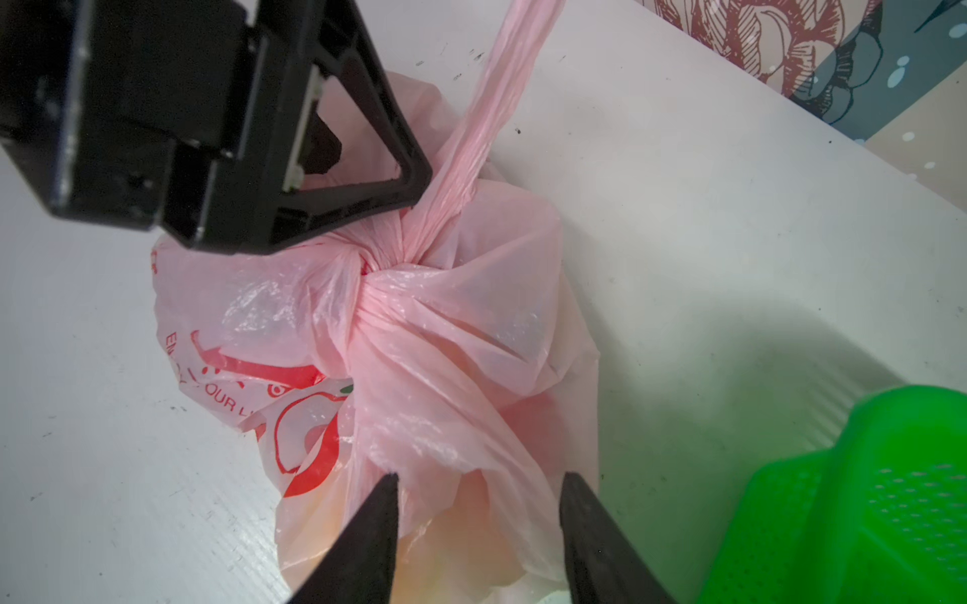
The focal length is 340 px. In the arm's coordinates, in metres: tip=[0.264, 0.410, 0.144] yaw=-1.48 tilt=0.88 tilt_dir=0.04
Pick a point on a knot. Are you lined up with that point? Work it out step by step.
Knot: pixel (384, 296)
Going straight down, the gripper lands at: (466, 470)
Gap right in the image ≈ -0.035 m
Gap up in the image ≈ 0.061 m
Image right, in the arm's axes = (cos(yaw), sin(yaw)) = (cos(-1.48), sin(-1.48)) = (0.091, -0.996)
Image up, in the arm's axes = (-sin(yaw), cos(yaw)) = (0.996, 0.091)
Move = gap right · image right + gap up · image up = -0.035 · (0.091, -0.996) + 0.061 · (0.996, 0.091) = (0.058, 0.040) m
Target = tip + move = (0.264, 0.410) + (0.058, 0.040) = (0.322, 0.450) m
Length of the move = √(0.058² + 0.040²) = 0.070 m
Lined up (within 0.02 m)? 0.070 ≥ 0.02, so no
